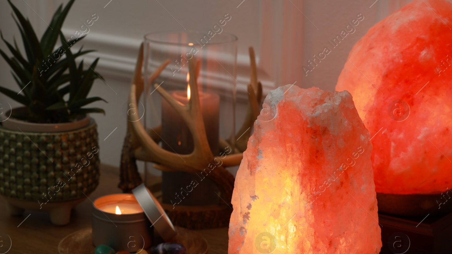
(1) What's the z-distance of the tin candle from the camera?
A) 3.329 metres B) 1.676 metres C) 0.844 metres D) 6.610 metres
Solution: C
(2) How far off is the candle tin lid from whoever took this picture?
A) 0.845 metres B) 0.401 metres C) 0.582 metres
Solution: A
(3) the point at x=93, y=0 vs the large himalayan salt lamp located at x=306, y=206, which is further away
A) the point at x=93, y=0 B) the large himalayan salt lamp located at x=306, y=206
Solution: A
